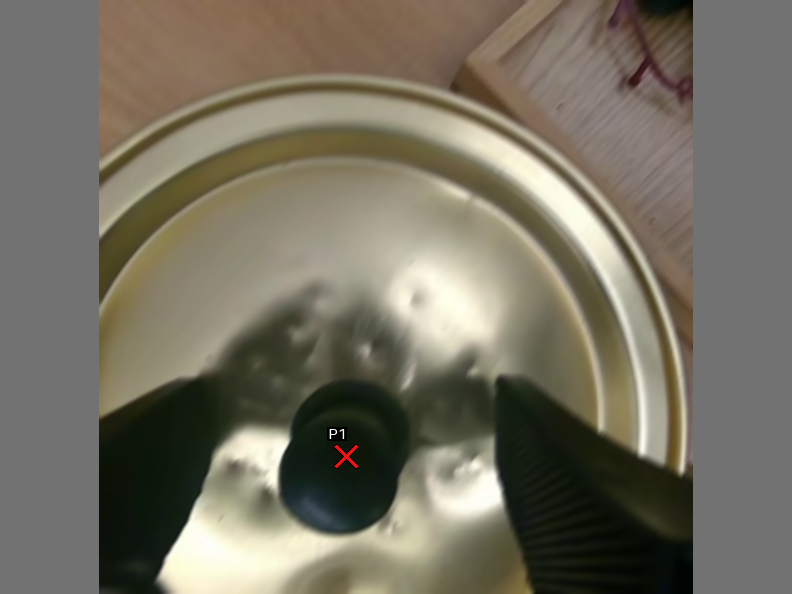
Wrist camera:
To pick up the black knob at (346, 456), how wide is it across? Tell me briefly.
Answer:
2.2 centimeters wide.
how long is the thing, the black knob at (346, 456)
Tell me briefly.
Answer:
3.3 centimeters end to end.
